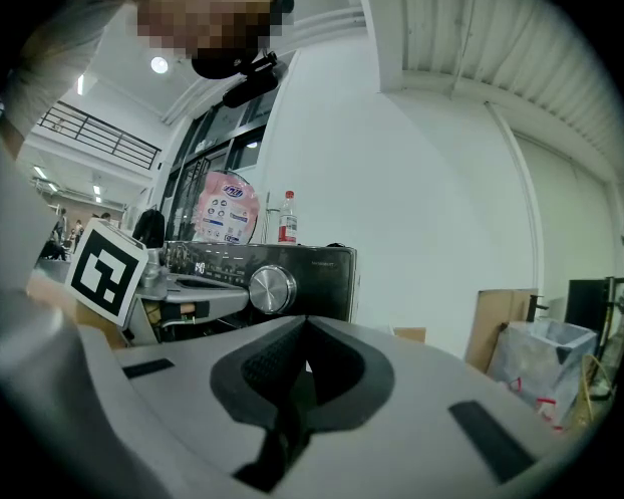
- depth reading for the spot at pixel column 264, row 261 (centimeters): 21.3
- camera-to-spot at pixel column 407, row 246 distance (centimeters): 80.5
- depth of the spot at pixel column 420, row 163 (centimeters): 79.9
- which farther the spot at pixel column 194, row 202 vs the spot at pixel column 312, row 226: spot at pixel column 194, row 202
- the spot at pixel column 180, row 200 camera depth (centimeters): 241.2
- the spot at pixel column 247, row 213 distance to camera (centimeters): 51.9
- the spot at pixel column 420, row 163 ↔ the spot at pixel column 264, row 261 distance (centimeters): 115.1
